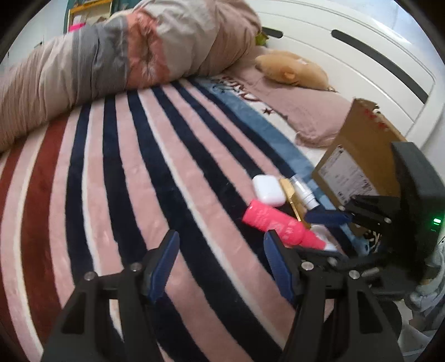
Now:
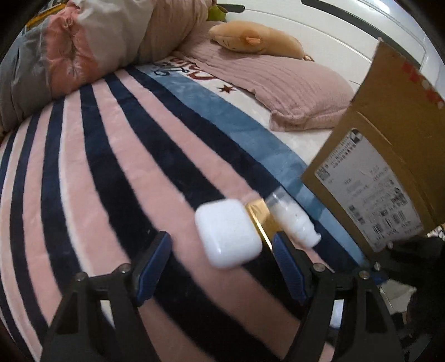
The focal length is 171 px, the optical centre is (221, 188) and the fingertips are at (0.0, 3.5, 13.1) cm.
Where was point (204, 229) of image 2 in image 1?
[259, 189]
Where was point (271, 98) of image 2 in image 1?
[298, 123]
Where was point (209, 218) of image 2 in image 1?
[262, 182]
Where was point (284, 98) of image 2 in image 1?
[306, 124]
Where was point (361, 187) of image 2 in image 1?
[344, 180]
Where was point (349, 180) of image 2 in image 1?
[338, 175]
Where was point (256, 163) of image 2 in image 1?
[285, 162]
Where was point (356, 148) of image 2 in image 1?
[341, 156]
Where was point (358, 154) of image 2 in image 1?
[342, 160]
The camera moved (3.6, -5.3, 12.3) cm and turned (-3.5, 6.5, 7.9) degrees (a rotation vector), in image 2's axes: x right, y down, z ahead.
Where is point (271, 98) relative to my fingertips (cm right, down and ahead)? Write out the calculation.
In image 1: (298, 123)
Lens distortion: too large to triangulate
Estimated depth ~ 24.7 cm
Right of the camera ~ 8.3 cm
Down from the camera ~ -14.9 cm
Offset = (right, down, depth) - fingertips = (8.3, -14.9, 24.7) - (0.0, 3.5, 13.1) = (8.3, -18.4, 11.6) cm
Would closing now pinch that exact spot? no
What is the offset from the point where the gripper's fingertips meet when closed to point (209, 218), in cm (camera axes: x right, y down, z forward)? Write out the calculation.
In image 1: (262, 182)
Lens distortion: small
Corrected for the turn = (262, 182) rotated by (3.5, -6.5, -7.9) degrees = (240, 168)
Shift in y = 168 - 218 = -50 px
Pixels from centre = 168 - 188 = -20 px
Depth = (focal length * move down - pixels from centre * move ahead) / shift = (171 * (-5.3) - (-20) * 12.3) / (-50) = (-906.3 - (-246)) / (-50) = -660.3 / (-50) = 13.2 cm
Right of the camera = (x - centre x) * depth / focal length = (209 - 221) * 13.2 / 171 = -0.9 cm
Down from the camera = (y - centre y) * depth / focal length = (218 - 188) * 13.2 / 171 = 2.3 cm
Offset = (right, down, depth) - fingertips = (-0.9, 2.3, 13.2) - (0.0, 3.5, 13.1) = (-0.9, -1.2, 0.1) cm
Would closing now pinch that exact spot? maybe
